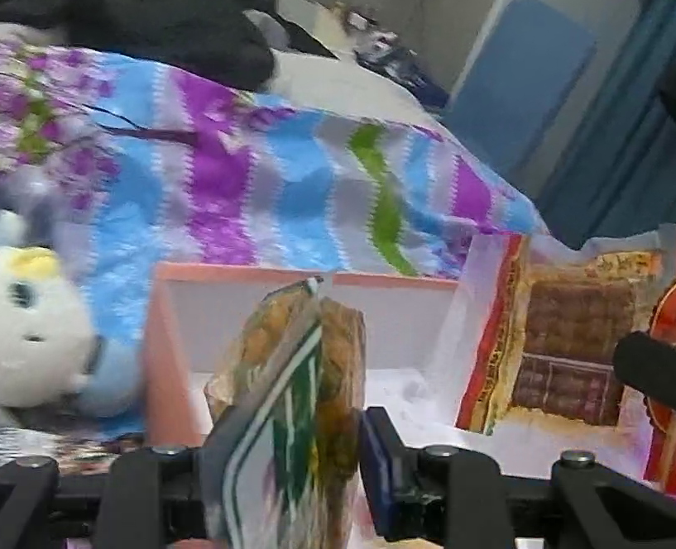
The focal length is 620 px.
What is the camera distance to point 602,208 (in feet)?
7.737

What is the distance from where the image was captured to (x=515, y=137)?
1797mm

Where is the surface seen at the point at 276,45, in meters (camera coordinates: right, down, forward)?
(-0.129, -0.495, 1.271)

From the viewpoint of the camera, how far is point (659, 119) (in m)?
2.117

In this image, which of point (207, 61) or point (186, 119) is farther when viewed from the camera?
point (207, 61)

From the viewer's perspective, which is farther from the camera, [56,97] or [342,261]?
[342,261]

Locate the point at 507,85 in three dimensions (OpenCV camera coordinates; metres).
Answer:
(0.532, -0.587, 1.820)

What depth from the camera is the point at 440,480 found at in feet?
0.347

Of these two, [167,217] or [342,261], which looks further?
[342,261]

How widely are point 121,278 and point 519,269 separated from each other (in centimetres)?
42.6

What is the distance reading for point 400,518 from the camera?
0.339 feet

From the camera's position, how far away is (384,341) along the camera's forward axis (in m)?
0.619

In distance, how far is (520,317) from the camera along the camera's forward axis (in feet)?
0.843

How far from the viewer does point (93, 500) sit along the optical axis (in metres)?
0.087

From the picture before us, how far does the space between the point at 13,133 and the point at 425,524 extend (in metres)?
0.621

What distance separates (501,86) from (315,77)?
0.930 meters

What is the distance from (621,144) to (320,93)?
1718 millimetres

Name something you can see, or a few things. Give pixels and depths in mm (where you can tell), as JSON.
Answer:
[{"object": "plush toy", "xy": [10, 322], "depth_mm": 376}, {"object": "orange packet", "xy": [581, 338], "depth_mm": 230}, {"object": "open pink box", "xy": [175, 338]}]
